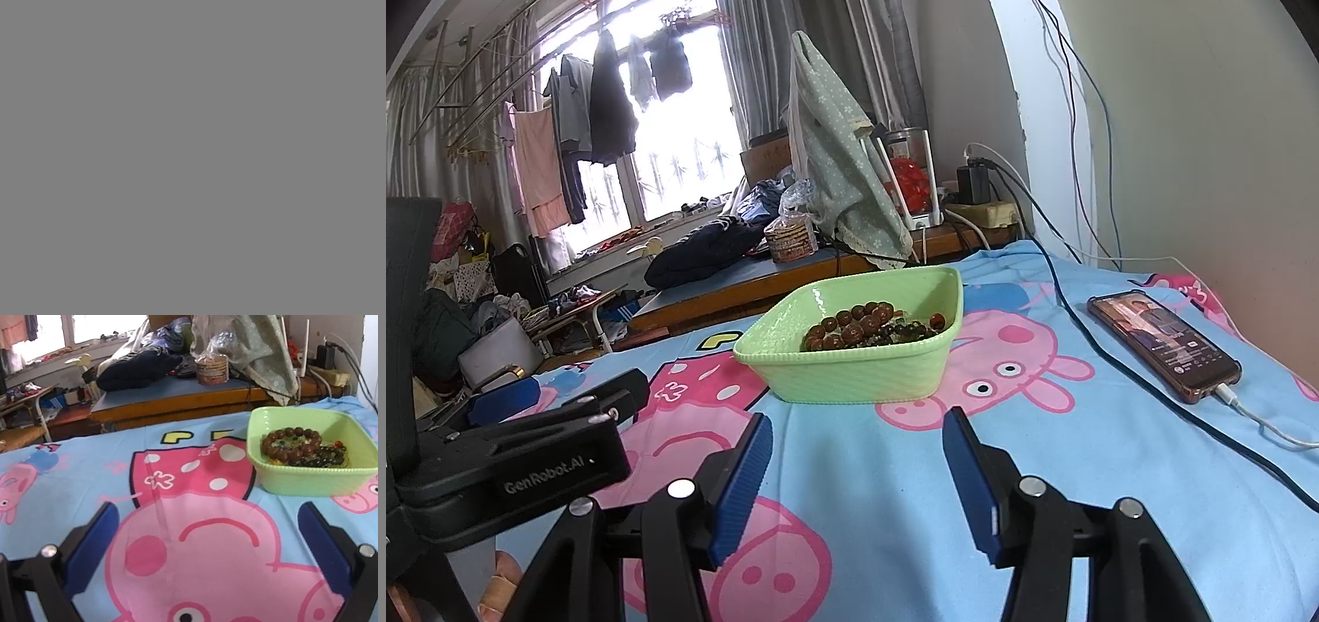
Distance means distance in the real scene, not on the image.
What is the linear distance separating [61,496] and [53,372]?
6.096 ft

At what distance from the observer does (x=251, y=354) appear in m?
0.433

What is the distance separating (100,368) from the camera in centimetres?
101.0

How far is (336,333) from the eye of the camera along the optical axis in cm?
42.7

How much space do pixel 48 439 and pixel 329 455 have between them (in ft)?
5.572

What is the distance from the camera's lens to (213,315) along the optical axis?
0.552 metres

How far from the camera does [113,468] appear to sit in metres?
0.330

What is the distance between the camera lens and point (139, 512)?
9.77 inches

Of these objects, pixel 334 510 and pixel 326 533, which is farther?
pixel 334 510

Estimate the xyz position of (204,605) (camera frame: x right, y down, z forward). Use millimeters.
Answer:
(10, 113, 155)

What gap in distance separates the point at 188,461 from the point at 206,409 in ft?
0.670

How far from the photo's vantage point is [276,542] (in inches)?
7.56

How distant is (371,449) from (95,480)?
0.388 m

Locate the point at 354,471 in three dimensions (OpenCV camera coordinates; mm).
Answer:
(167, 8, 176)

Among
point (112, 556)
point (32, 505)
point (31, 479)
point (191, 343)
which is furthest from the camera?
point (191, 343)

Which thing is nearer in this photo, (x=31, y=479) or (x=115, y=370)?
(x=31, y=479)

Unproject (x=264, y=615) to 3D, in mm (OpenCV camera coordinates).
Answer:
(56, 119, 138)

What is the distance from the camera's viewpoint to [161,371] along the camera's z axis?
0.578 meters

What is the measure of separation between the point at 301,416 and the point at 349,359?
31.5 cm

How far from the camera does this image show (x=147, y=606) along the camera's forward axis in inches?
6.19

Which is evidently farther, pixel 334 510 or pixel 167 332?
pixel 167 332

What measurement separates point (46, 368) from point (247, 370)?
185.2cm

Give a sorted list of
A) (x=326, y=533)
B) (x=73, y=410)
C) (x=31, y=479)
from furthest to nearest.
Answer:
(x=73, y=410) → (x=31, y=479) → (x=326, y=533)
